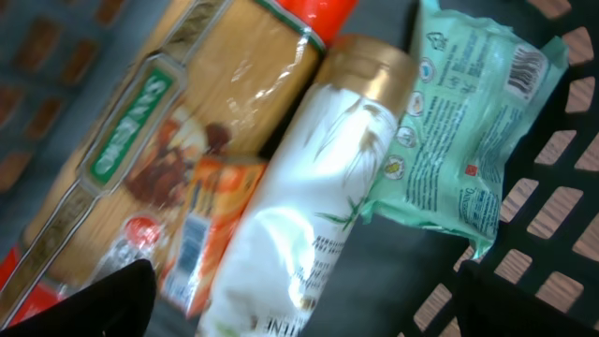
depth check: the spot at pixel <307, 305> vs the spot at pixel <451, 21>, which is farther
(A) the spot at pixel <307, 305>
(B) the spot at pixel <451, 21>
B
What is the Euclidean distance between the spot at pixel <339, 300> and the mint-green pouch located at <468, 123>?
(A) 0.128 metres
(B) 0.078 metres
A
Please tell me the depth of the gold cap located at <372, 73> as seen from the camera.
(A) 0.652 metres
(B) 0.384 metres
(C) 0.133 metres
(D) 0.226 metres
C
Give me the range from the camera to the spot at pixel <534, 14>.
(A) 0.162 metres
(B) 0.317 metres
A
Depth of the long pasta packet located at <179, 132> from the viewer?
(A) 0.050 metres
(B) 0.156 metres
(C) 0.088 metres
B
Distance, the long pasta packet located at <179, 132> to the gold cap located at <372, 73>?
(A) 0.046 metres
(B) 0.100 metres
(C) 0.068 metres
B
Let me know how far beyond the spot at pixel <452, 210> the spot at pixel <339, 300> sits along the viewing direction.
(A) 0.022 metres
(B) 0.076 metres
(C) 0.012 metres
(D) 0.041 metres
D
